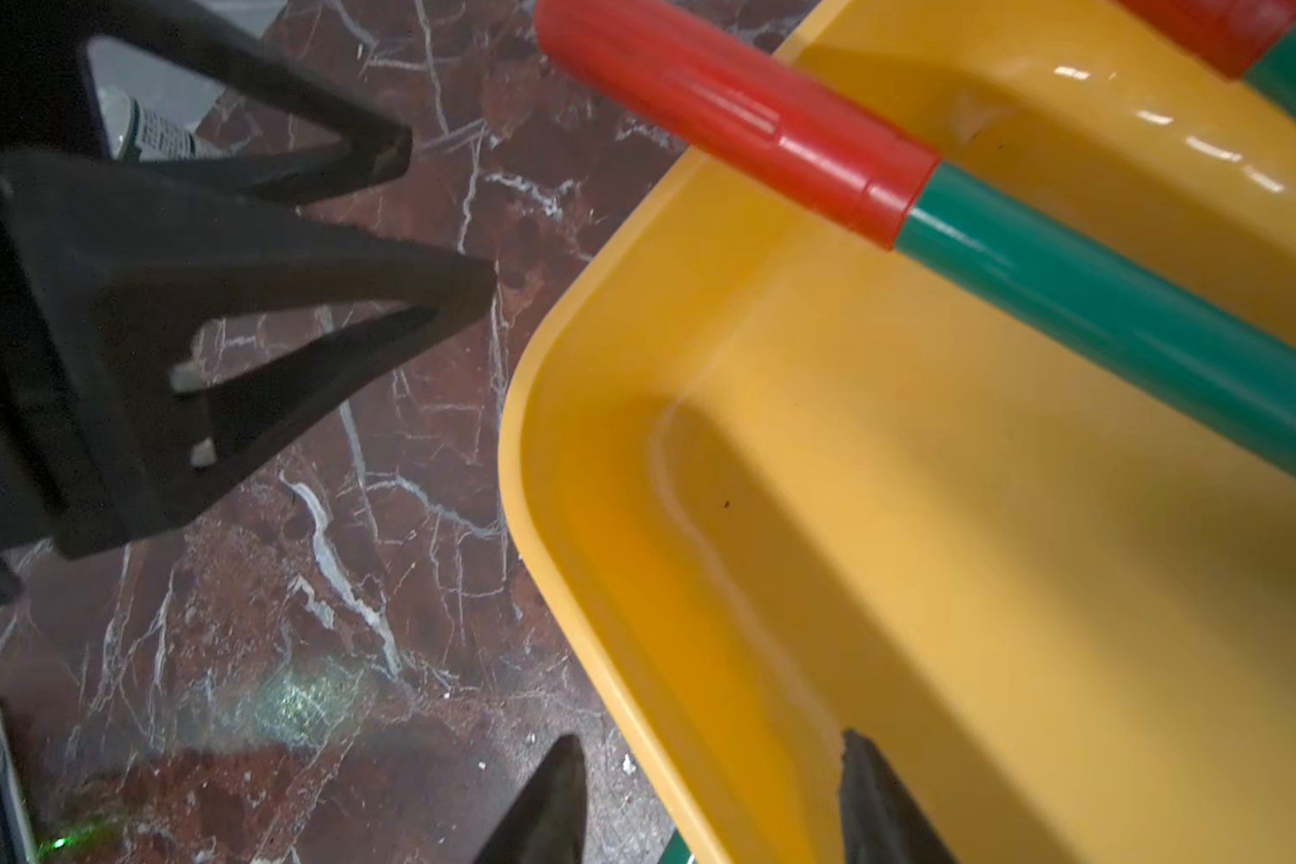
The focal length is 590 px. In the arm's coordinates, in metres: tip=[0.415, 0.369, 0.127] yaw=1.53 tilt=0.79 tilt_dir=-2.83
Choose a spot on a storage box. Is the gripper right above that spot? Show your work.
Storage box: pixel (543, 372)
Spot straight below the gripper: (820, 677)
Error right in the picture ~ -0.068 m
Error up in the picture ~ 0.084 m
Picture right, in the arm's axes = (cos(yaw), sin(yaw)) = (cos(1.53), sin(1.53)) = (0.041, 0.999)
Picture up, in the arm's axes = (-sin(yaw), cos(yaw)) = (-0.999, 0.041)
Move = error right * picture right + error up * picture up = -0.068 * (0.041, 0.999) + 0.084 * (-0.999, 0.041) = (-0.087, -0.064) m
Goal = tip + move = (0.415, 0.369) + (-0.087, -0.064) = (0.328, 0.305) m
Distance to move = sqrt((-0.087)**2 + (-0.064)**2) = 0.108 m
Lined up (within 0.02 m)? 0.108 >= 0.02, so no
